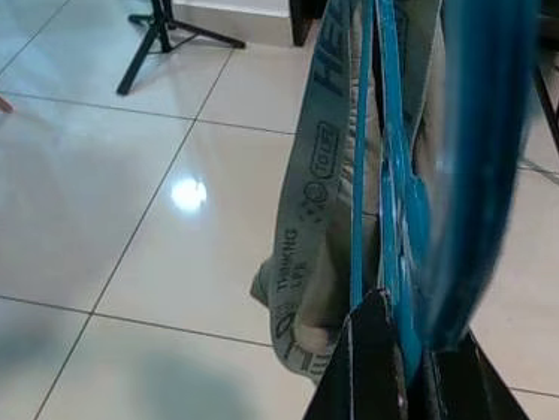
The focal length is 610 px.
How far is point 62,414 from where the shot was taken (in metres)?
0.950

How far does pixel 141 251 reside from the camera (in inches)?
45.38

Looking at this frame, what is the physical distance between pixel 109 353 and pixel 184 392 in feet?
0.475

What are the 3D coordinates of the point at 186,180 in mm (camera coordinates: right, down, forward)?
(-189, -61, 1272)

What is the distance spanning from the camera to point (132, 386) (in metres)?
0.977

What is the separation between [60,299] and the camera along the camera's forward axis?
108.6 centimetres

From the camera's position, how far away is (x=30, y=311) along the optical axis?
1.072 m

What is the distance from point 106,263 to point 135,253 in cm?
5.2

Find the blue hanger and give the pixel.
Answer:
(476,99)

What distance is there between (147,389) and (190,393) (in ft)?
0.224

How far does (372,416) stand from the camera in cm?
6.7

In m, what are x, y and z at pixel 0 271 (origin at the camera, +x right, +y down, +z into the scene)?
(-0.490, 0.110, 1.130)

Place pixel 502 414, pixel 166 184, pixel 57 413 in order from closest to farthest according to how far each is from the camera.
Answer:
pixel 502 414
pixel 57 413
pixel 166 184

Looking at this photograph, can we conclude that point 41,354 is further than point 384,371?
Yes

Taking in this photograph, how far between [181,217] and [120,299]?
0.685ft

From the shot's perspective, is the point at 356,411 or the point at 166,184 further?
the point at 166,184

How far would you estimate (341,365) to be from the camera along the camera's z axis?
0.075 m

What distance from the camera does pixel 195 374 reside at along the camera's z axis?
3.243 ft
